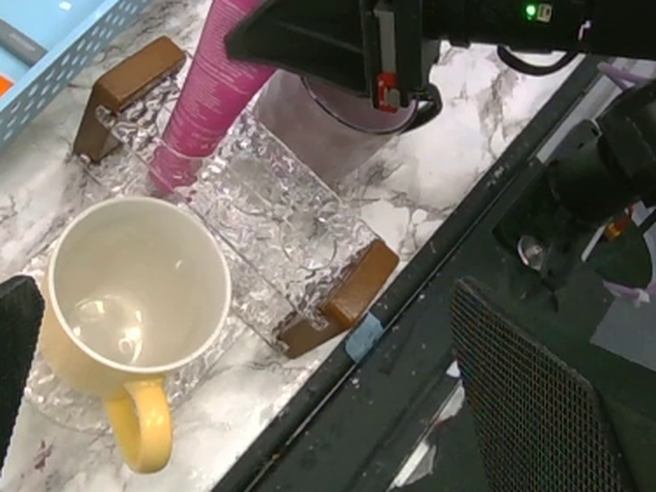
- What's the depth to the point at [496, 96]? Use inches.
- 24.9in
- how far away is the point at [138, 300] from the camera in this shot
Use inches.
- 14.9in
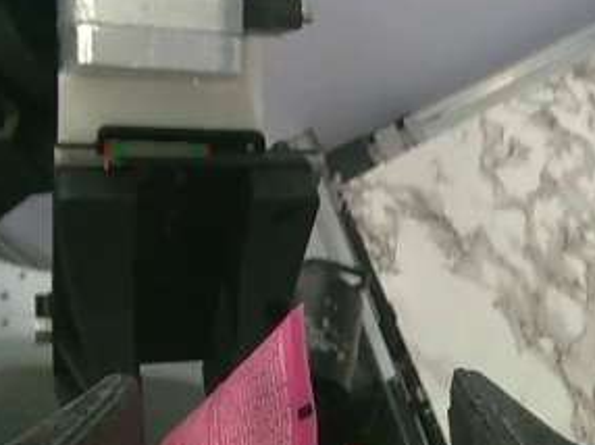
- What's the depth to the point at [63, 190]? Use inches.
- 8.6in
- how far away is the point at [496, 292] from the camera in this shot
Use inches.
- 23.2in
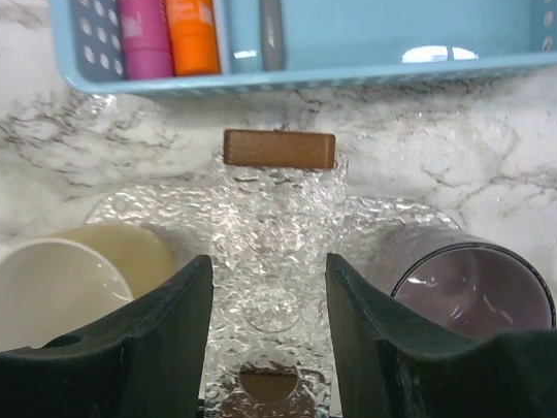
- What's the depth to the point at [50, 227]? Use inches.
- 11.9in
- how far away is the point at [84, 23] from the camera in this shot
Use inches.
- 8.4in
